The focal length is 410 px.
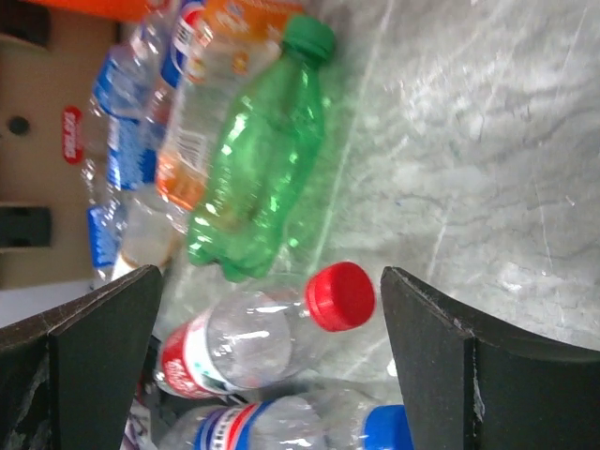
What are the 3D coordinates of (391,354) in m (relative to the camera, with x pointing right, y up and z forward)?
(0.049, -0.069, 0.219)

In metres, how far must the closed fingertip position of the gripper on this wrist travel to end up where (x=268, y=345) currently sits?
0.100

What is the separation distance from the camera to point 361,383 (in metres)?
0.236

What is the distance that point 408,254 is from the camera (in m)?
0.210

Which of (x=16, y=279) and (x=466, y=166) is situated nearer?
(x=466, y=166)

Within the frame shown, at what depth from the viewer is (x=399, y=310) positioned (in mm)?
125

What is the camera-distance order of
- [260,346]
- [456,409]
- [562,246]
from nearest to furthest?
[456,409] < [562,246] < [260,346]

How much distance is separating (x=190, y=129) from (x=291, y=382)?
0.193 meters

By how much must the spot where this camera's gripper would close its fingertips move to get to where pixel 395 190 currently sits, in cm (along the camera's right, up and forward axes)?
(6.1, 3.6, 6.7)

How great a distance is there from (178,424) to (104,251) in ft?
0.857

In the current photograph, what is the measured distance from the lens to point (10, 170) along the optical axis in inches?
19.27

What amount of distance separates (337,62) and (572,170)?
5.68 inches

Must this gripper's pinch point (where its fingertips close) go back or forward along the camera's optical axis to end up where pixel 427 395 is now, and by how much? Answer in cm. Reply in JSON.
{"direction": "back", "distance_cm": 4.8}

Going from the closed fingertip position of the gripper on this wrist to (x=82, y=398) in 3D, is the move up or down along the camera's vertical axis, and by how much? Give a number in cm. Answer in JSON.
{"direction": "down", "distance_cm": 2.2}

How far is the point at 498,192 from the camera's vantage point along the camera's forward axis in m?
0.175

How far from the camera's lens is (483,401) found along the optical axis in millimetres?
74

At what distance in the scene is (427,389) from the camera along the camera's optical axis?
10.1 centimetres

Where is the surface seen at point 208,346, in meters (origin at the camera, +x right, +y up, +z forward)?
(-0.056, -0.074, 0.246)

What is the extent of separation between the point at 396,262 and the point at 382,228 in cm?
2.0

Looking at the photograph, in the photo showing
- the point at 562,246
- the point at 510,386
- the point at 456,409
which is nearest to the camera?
the point at 510,386

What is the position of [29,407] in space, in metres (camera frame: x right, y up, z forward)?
(-0.049, -0.033, 0.072)

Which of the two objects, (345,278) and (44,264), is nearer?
(345,278)

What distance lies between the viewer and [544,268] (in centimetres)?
16.2

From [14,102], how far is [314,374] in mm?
500

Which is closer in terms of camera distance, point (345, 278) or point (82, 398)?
point (82, 398)

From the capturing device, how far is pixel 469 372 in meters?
0.079

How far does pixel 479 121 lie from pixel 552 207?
4.8 cm
